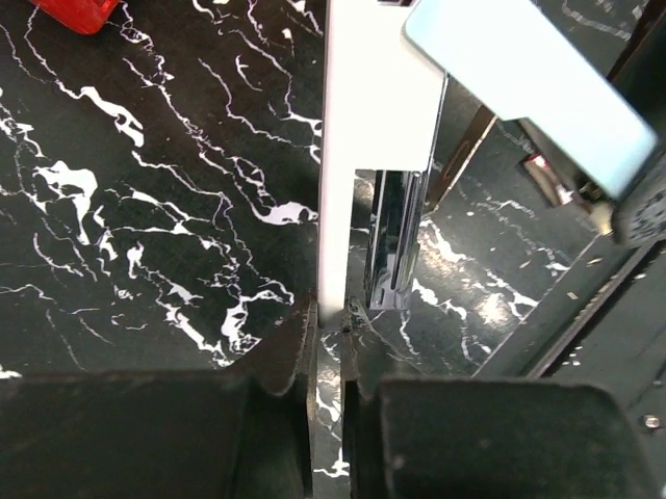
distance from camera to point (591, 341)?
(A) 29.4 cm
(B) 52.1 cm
A
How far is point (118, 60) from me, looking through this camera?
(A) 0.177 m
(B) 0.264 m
B
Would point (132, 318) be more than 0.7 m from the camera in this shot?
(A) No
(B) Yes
A
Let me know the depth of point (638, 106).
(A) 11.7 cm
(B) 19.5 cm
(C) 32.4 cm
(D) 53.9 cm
A
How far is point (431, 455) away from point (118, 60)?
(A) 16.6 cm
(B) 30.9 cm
B
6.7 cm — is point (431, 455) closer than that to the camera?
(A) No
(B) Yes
B
